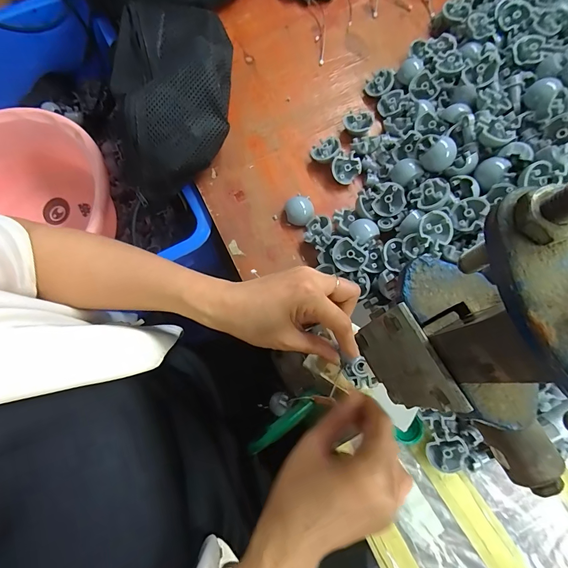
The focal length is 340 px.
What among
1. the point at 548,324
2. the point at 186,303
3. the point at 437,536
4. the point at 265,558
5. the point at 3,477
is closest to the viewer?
the point at 548,324

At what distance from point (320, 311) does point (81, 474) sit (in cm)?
18.8

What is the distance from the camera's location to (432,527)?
331 mm

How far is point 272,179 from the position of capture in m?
0.439

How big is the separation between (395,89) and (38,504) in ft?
1.786

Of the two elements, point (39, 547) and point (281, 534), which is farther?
point (281, 534)

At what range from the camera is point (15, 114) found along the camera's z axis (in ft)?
1.778

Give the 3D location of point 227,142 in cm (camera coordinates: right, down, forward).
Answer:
(-7.3, -18.4, 44.5)

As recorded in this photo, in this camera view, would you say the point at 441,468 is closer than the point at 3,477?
No

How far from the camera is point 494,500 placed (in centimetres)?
33.7

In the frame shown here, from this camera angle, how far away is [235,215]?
42.4cm

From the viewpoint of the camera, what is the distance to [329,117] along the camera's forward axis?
0.473 m

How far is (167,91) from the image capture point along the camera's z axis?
37.7 centimetres

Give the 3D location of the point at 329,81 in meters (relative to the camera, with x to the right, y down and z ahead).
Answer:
(0.064, -0.287, 0.487)

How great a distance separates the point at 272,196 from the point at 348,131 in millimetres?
133

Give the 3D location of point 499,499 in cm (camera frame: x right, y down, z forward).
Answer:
(21.1, 21.1, 33.7)

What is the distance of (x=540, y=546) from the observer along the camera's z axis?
0.327 m

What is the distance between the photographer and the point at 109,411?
238 mm

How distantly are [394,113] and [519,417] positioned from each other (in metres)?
0.416

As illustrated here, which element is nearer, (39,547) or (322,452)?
(39,547)

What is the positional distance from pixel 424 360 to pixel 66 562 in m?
0.215

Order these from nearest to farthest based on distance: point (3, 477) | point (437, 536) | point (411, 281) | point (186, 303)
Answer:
point (411, 281), point (3, 477), point (186, 303), point (437, 536)

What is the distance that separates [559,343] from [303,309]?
19.4 cm
